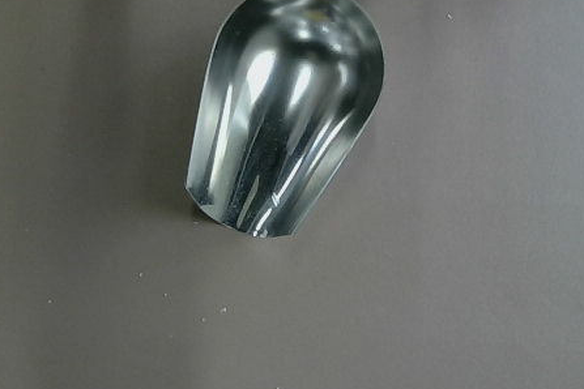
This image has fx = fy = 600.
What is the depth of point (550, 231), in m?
0.369
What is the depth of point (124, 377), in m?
0.348
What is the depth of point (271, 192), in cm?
34.5
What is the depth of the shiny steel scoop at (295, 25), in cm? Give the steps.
Real size ≈ 8.3 cm
Endpoints: (237, 8), (381, 51)
Apparent size = √((381 - 237)² + (51 - 8)²) = 150 px
Depth = focal length · real size / apparent size = 600 · 8.3 / 150 = 33.2 cm
